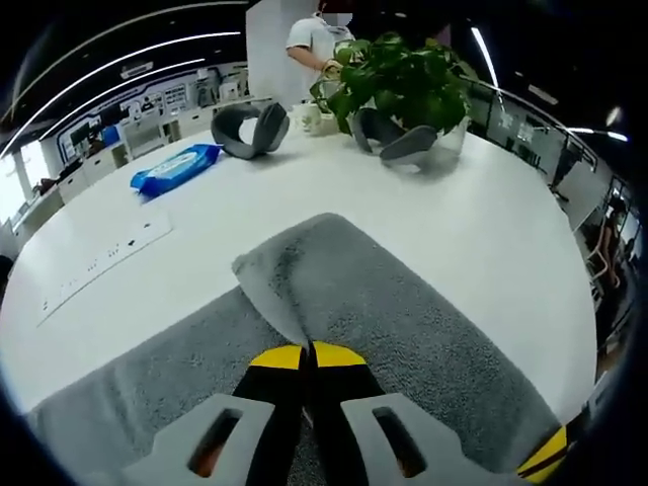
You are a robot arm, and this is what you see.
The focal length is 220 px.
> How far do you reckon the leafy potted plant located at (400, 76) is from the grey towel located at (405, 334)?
approx. 41.8 cm
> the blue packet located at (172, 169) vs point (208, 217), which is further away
the blue packet located at (172, 169)
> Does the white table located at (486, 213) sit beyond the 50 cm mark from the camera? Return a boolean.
false
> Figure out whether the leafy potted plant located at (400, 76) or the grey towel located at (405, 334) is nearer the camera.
the grey towel
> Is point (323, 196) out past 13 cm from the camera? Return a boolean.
true
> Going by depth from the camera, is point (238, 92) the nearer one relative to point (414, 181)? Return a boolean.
false
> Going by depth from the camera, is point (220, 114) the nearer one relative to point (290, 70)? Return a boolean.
true
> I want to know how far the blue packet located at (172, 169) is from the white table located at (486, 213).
approx. 51.0 cm
